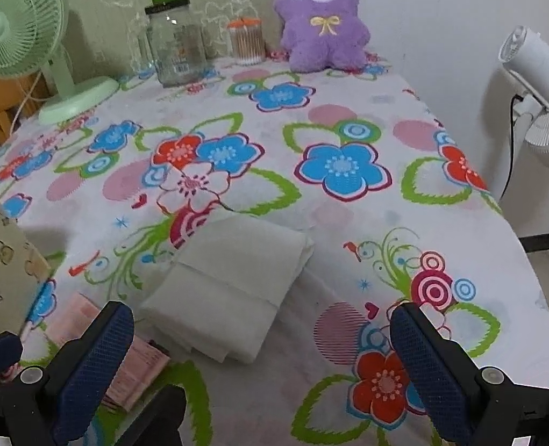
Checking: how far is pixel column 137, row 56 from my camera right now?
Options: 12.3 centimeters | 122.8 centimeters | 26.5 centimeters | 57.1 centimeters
57.1 centimeters
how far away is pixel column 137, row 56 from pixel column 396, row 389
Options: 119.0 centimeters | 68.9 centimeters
68.9 centimeters
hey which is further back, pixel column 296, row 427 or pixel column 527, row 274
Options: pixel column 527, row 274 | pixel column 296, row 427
pixel column 527, row 274
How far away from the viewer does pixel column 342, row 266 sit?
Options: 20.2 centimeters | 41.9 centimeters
20.2 centimeters
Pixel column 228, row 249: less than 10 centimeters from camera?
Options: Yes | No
No
